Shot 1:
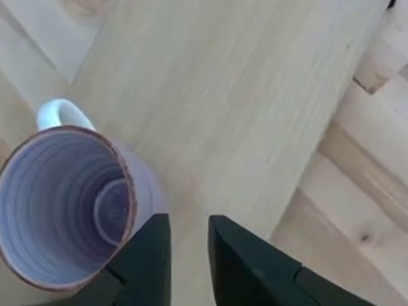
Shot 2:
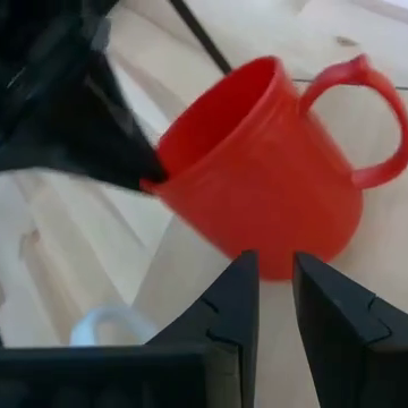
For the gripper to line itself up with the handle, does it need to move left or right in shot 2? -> right
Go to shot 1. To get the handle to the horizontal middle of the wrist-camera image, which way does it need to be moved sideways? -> right
